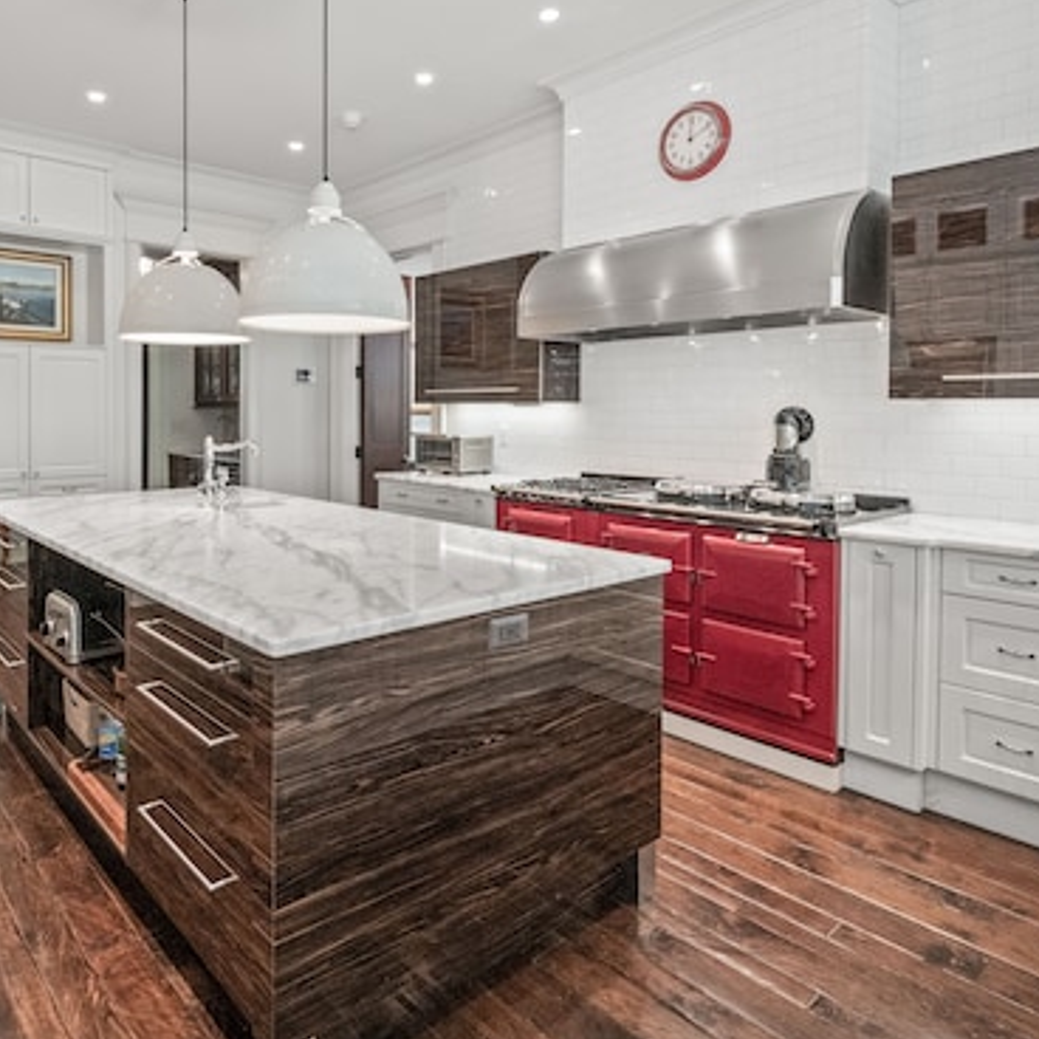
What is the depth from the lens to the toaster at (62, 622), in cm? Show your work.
Edge pixels: (65, 593), (65, 661)
Actual size across the line of sight ≈ 21.2 cm
Size in the image = 661 − 593 = 68 px
Focal length ≈ 860 px
Distance = focal length × actual size / size in the image = 860 × 21.2 / 68 = 268.1 cm
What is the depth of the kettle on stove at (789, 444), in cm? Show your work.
Edge pixels: (792, 405), (787, 492)
Actual size across the line of sight ≈ 36.3 cm
Size in the image = √((792 − 787)² + (492 − 405)²) = 87 px
Distance = focal length × actual size / size in the image = 860 × 36.3 / 87 = 358.8 cm
